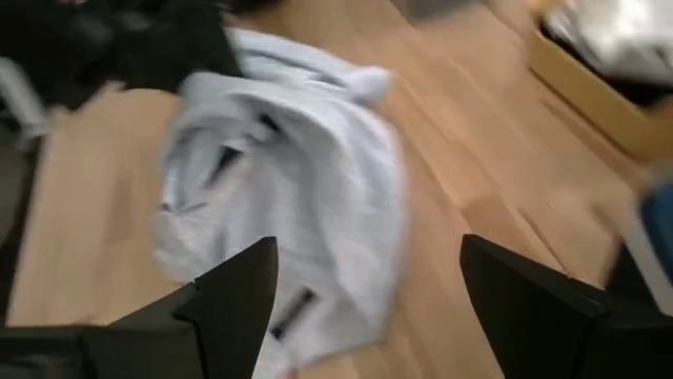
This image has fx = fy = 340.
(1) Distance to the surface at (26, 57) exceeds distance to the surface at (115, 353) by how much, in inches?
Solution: 4.9 inches
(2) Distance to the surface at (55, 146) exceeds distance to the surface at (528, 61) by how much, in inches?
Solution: 4.8 inches
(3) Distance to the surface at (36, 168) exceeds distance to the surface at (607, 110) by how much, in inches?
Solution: 7.1 inches
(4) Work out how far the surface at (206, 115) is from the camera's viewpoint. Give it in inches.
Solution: 8.4 inches
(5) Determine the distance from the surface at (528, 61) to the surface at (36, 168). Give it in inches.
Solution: 25.8 inches
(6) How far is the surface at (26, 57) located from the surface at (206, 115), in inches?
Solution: 3.4 inches
